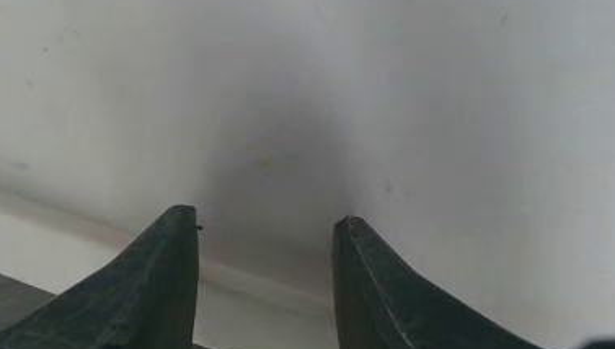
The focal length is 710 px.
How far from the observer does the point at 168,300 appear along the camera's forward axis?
107 millimetres

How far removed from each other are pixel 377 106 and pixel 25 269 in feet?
0.277

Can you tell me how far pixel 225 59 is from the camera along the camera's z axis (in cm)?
14.9

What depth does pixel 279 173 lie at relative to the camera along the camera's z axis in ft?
0.496

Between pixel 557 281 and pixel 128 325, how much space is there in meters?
0.097

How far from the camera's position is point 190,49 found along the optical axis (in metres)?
0.149

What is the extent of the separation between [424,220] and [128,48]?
7.3 centimetres

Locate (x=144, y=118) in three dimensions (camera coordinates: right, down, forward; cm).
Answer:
(-3.6, -1.2, 15.2)

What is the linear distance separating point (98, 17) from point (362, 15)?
0.188ft

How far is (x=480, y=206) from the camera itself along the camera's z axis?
148mm

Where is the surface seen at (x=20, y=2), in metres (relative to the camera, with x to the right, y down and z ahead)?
(-0.064, -0.038, 0.152)

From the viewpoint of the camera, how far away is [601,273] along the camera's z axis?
147 mm

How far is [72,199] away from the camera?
15.7 centimetres

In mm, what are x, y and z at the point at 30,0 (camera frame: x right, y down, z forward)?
(-62, -39, 152)

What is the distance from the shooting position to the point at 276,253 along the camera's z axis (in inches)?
6.09

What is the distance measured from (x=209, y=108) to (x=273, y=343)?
0.052 m

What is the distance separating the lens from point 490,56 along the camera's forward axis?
143mm

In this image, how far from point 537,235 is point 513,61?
0.036 metres
